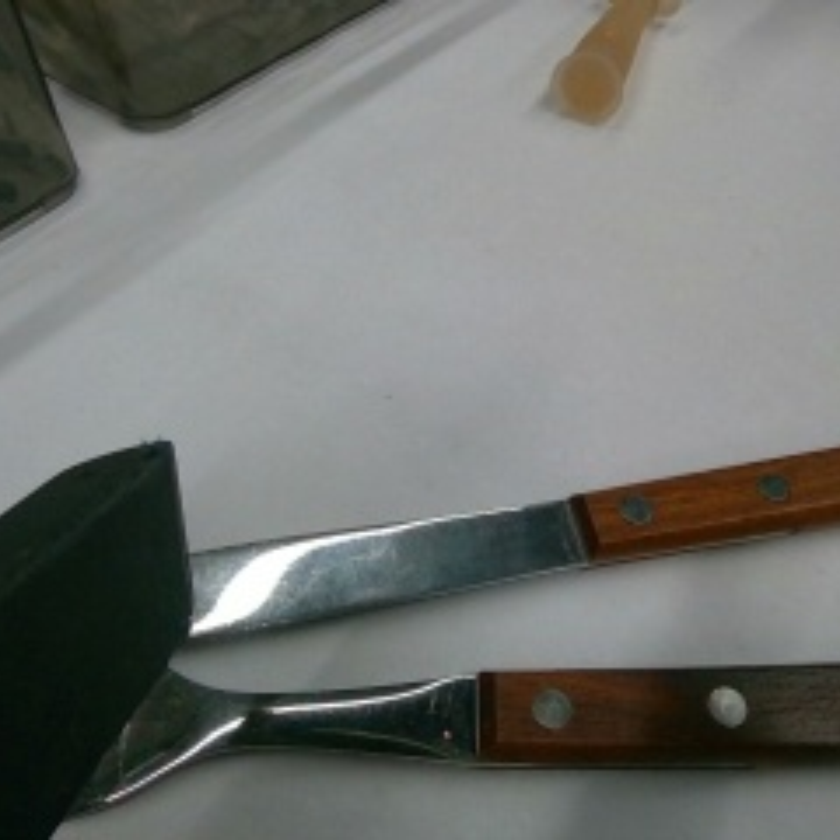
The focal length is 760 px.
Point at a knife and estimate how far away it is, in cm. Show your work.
Position in the image: (285, 582)
Endpoints: (608, 491), (620, 560)
Apparent span = √((620 - 608)² + (560 - 491)²) = 70 px
Real span ≈ 1.2 cm
Distance = focal length × real span / apparent span = 760 × 1.2 / 70 = 13.0 cm
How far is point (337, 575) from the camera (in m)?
0.128
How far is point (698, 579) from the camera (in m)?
0.138
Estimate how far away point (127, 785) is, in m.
0.106
